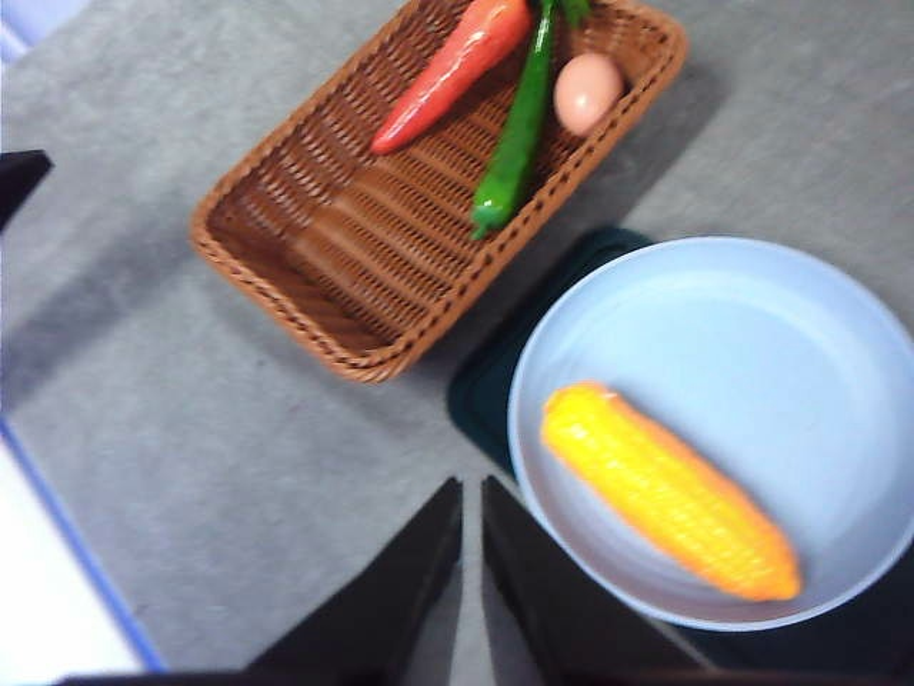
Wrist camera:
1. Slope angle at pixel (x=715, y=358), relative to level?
Approx. 3 deg
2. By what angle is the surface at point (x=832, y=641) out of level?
Approx. 1 deg
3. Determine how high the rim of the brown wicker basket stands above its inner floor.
Approx. 5.0 cm
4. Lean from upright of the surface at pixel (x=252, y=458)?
Approx. 90 deg
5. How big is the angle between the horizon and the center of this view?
Approx. 61 deg
